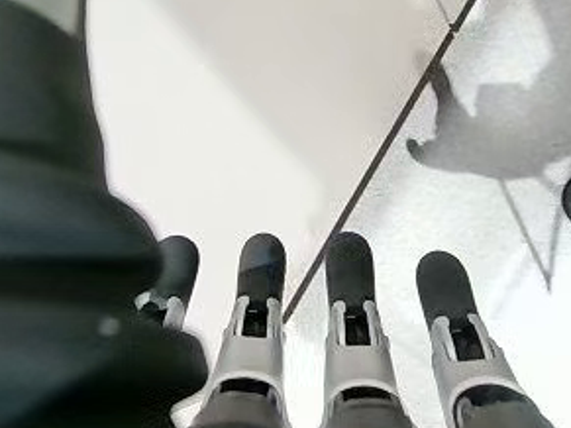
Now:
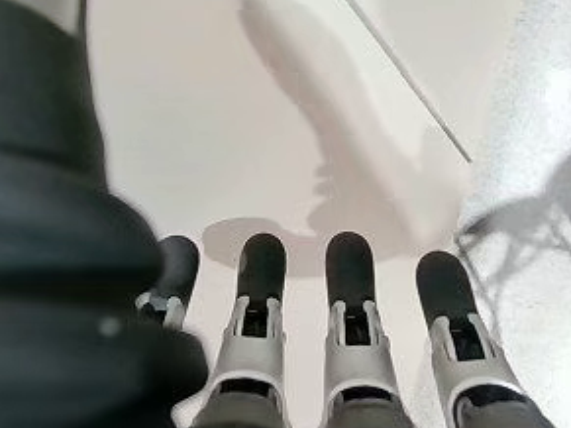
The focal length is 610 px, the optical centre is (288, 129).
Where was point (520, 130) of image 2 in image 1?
[510, 12]
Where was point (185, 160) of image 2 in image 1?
out of view
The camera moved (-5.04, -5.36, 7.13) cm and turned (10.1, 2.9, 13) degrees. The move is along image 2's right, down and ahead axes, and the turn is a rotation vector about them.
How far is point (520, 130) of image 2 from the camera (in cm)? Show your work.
Match in image 1: (510, 12)
Lens distortion: small
With the camera's turn undone = (510, 12) rotated by (-10.1, -2.9, -13) degrees = (452, 80)
Parallax in x = 452 - 520 = -68 px
Pixels from centre = 452 - 288 = 164 px
Depth = (focal length · move right - pixels from centre · move ahead) / parallax = (610 · (-5.04) - 164 · 7.13) / (-68) = (-3074.4 - 1169.32) / (-68) = -4243.72 / (-68) = 62.4 cm
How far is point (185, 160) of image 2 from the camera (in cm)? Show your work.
Match in image 1: out of view, so can't triangulate
Estimated depth ≈ 19.0 cm
